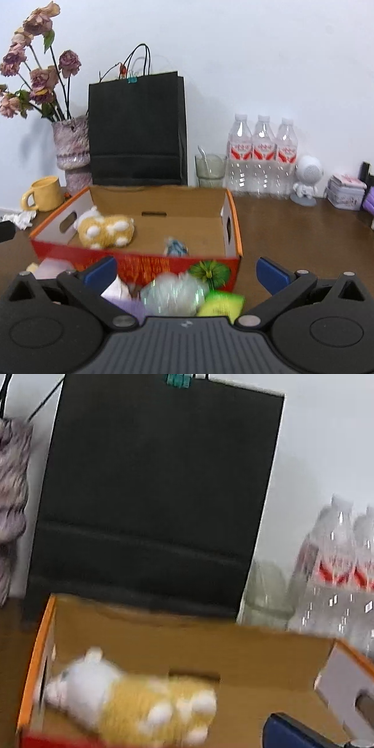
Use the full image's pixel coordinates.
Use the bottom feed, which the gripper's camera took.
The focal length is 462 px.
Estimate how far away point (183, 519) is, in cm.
51.9
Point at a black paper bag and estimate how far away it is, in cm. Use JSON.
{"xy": [151, 500], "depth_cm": 51.5}
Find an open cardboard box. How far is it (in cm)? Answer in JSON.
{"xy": [335, 669], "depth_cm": 48.5}
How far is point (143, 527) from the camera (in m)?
0.525
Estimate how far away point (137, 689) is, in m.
0.343
